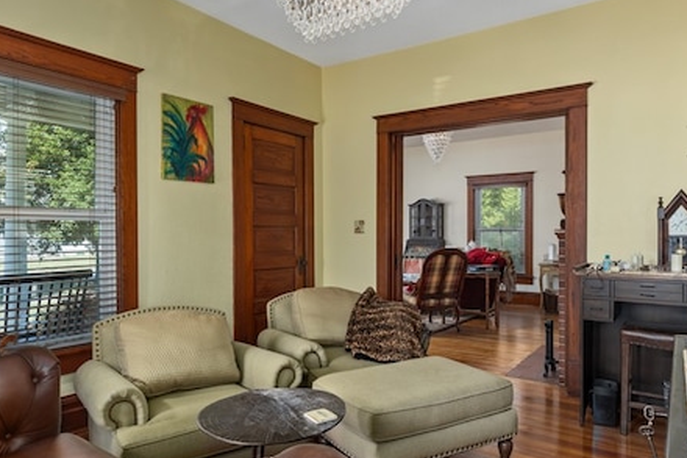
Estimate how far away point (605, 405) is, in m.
3.27
